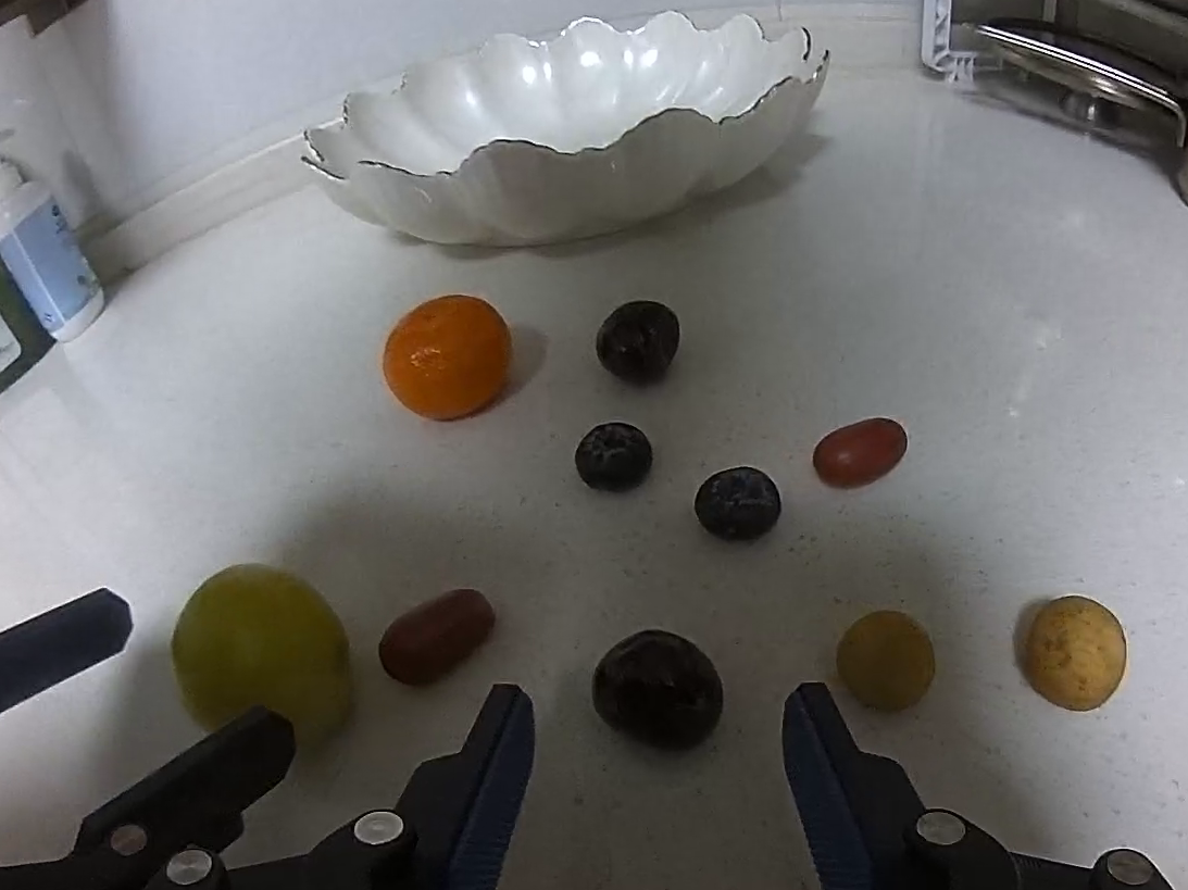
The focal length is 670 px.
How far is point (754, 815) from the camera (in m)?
0.14
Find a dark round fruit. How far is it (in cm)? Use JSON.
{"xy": [659, 688], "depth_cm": 13.4}
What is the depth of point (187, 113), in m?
0.35
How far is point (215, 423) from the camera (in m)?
0.25
